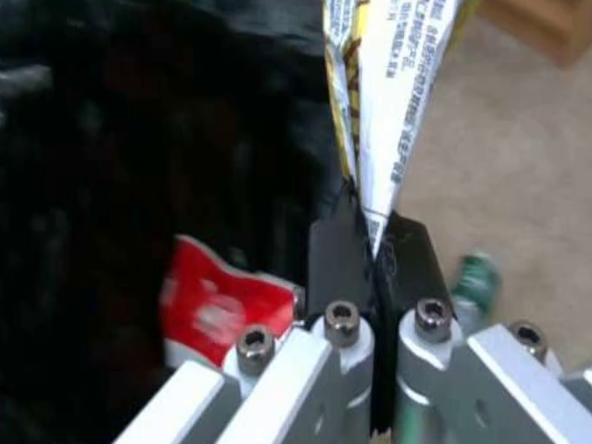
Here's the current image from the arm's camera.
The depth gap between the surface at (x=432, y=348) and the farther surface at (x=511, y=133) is 68 cm.
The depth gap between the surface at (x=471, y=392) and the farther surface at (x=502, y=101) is 73 cm.
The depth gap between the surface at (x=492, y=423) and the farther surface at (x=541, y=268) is 54 cm.
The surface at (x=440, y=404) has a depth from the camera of 9 cm.
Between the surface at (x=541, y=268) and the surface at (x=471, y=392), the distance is 64 cm.
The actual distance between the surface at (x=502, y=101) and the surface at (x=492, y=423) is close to 85 cm.
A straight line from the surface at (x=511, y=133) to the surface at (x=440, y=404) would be 78 cm long.
